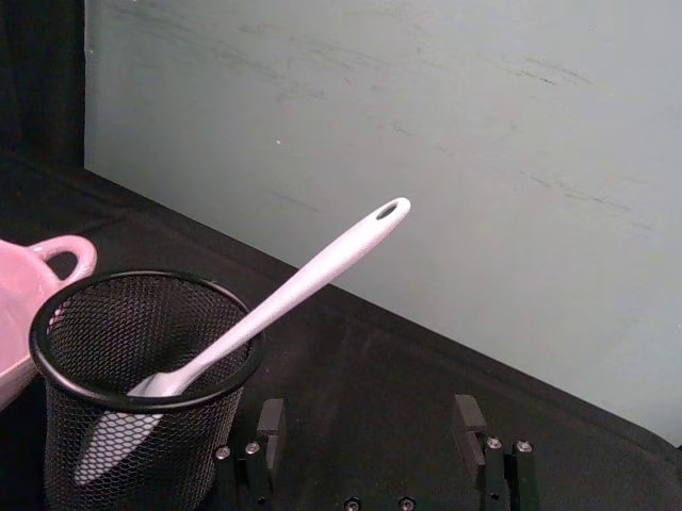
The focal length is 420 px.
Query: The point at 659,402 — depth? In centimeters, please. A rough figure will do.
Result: 69 centimeters
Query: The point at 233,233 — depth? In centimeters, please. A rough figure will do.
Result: 83 centimeters
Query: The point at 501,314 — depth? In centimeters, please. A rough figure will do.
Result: 72 centimeters
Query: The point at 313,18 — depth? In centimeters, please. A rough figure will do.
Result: 65 centimeters
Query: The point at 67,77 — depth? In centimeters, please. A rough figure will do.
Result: 77 centimeters
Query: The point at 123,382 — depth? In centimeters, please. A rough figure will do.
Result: 22 centimeters
